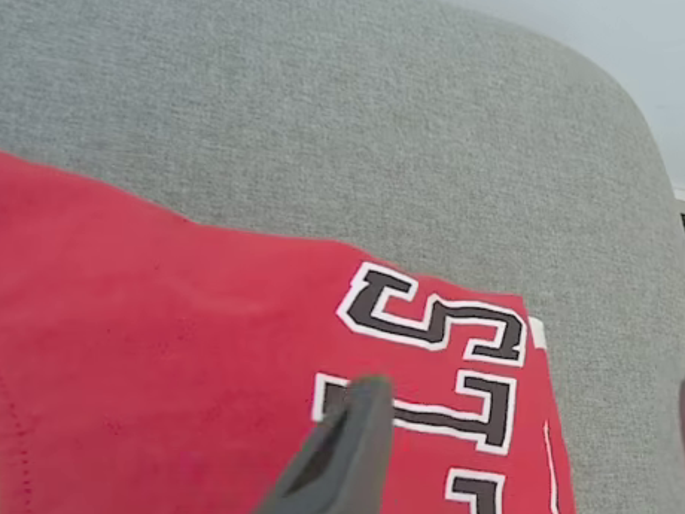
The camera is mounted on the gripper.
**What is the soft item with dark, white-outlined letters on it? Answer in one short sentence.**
It is a piece of red fabric that looks like a garment, such as a jersey.

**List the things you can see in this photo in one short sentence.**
I can see a red cloth with lettering, a grey fabric-covered surface, part of a gripper and a pale area in the top right corner.

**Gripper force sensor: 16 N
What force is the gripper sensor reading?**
16 N

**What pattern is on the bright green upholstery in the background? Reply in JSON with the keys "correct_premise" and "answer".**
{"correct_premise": false, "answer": "The upholstery is grey, not bright green, and it looks plain with a woven texture."}

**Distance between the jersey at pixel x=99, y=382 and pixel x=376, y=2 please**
254 mm

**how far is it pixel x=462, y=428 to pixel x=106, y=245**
102 mm

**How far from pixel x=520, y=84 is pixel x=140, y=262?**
236 mm

